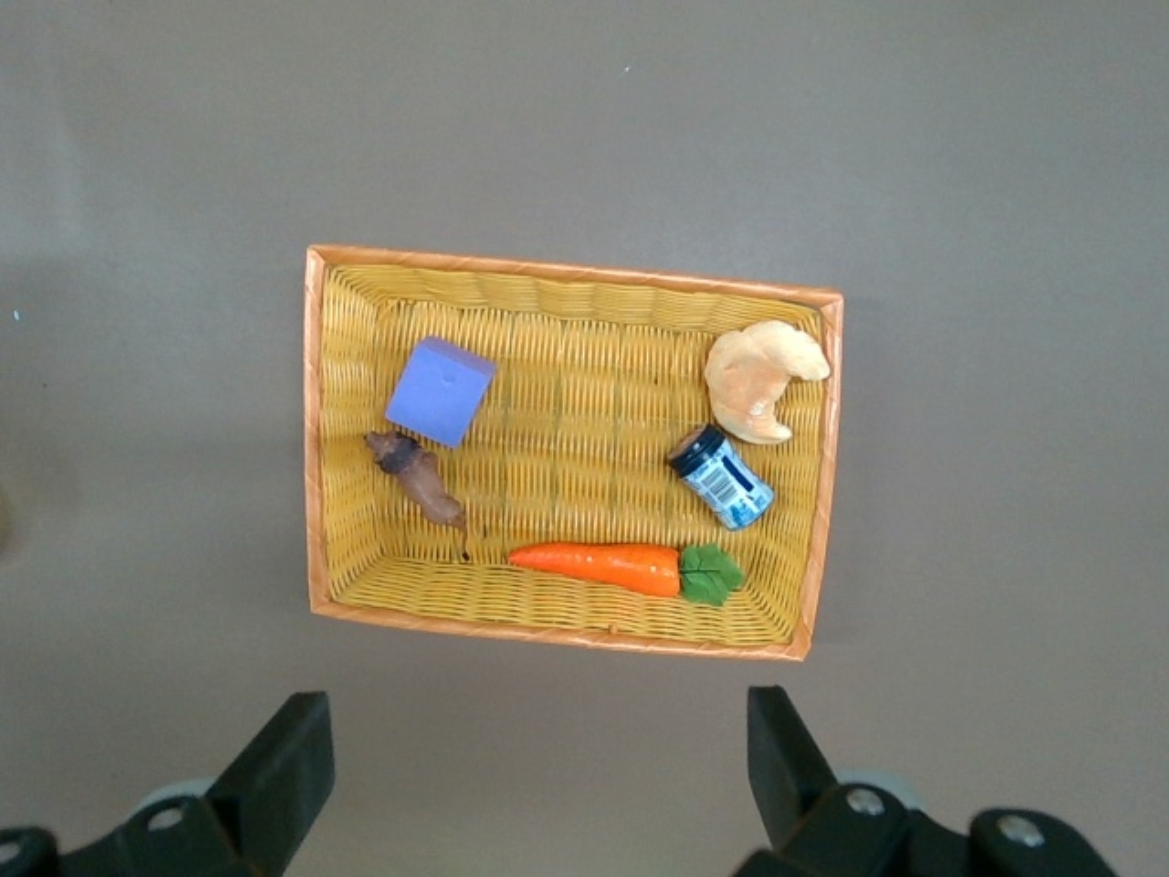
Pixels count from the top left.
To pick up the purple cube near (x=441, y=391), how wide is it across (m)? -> I'd put it at 0.060 m.
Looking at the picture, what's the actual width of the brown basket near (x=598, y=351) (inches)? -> I'd say 15.4 in.
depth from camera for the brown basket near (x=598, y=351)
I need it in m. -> Looks like 0.570 m.
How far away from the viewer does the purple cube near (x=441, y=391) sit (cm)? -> 51.9 cm from the camera.
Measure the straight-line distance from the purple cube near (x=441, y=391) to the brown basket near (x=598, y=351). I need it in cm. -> Looks like 13.2 cm.
